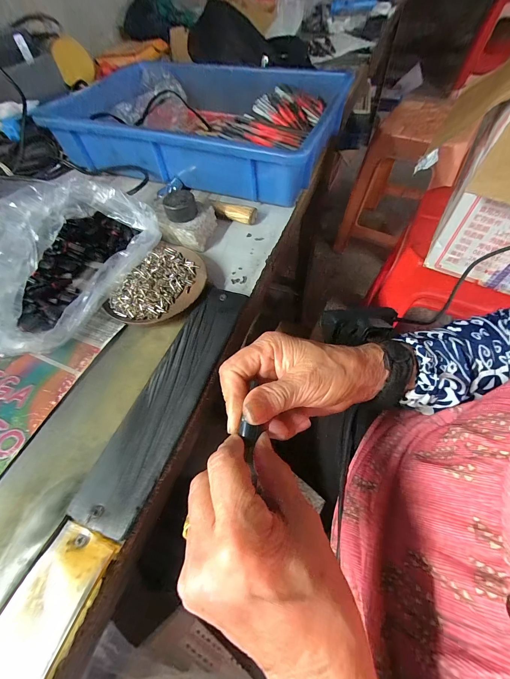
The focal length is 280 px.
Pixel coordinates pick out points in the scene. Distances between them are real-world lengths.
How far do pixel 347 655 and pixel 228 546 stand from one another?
0.066 metres

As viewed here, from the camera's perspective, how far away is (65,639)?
0.536ft

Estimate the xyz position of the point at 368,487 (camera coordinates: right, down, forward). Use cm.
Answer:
(10.7, 13.9, 26.0)

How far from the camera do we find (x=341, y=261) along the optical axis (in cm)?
128.4

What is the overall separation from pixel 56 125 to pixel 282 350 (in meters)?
0.490

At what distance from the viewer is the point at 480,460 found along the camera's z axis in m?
0.169

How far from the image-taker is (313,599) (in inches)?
4.53

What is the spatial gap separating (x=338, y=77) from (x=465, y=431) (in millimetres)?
556

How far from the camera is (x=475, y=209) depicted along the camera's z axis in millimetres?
389

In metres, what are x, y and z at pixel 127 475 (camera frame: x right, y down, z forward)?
(-0.094, 0.101, 0.205)

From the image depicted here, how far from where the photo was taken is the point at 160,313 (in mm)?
287

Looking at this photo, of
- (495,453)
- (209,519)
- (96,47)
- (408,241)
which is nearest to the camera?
(209,519)

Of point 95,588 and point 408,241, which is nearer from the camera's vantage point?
point 95,588

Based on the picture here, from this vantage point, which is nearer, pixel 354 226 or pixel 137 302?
pixel 137 302

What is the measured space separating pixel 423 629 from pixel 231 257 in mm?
351

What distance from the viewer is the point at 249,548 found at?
0.367ft

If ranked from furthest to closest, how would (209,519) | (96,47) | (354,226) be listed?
1. (354,226)
2. (96,47)
3. (209,519)

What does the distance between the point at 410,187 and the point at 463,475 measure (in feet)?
4.955

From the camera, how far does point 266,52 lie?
1.909 ft

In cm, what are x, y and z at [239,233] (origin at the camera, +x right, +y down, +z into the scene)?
(-2.0, -13.9, 36.5)

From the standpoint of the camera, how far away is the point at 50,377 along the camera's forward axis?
262 mm

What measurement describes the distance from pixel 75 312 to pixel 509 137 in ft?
1.627

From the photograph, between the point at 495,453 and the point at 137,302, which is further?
the point at 137,302
